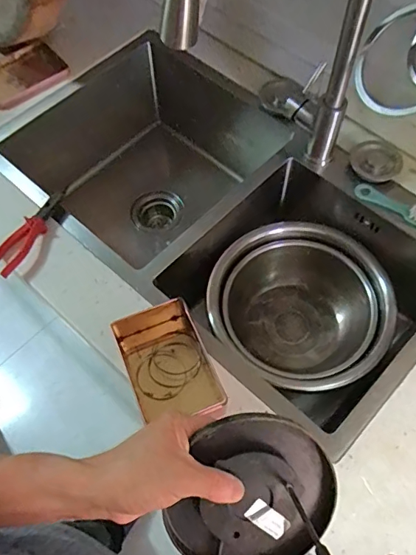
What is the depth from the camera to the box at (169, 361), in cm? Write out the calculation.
Opposite edges: (171, 299), (214, 417)
Physical size across the view ≈ 16.8 cm
Size in the image = √((214 − 171)² + (417 − 299)²) = 126 px
Focal length ≈ 460 px
Depth = focal length × physical size ÷ size in the image = 460 × 16.8 ÷ 126 = 61.3 cm
